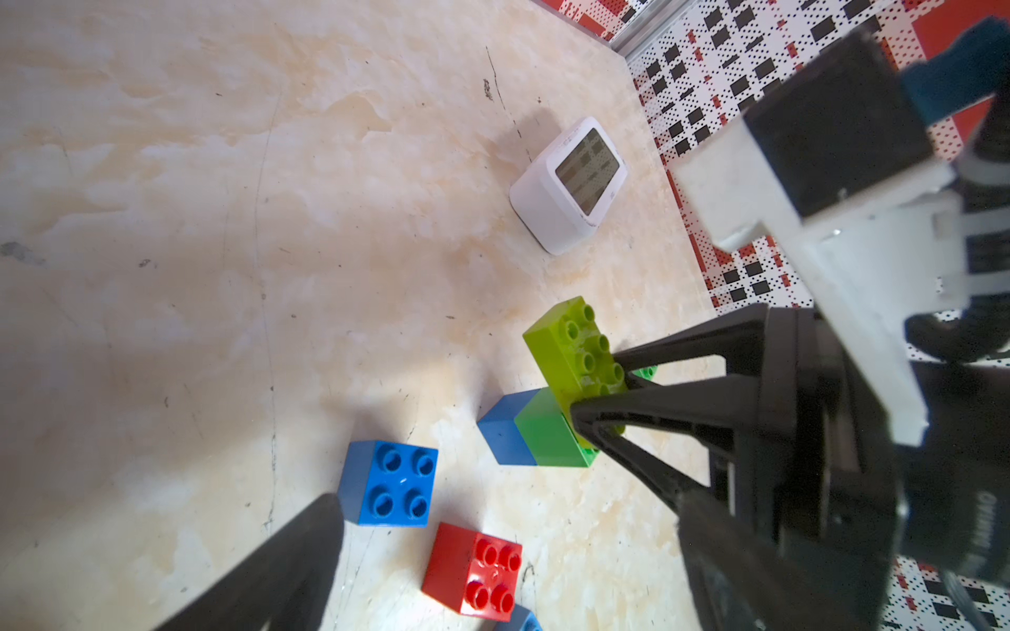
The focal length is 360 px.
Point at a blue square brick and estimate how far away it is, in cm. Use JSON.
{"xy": [390, 484], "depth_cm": 15.5}
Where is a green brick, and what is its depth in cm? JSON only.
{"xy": [548, 439], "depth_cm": 19.6}
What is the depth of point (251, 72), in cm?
20.0
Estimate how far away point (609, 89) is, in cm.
52.9
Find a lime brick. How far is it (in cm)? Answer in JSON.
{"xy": [571, 350], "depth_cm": 16.3}
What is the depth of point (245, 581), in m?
0.065
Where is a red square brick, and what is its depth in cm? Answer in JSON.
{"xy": [472, 568], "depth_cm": 17.0}
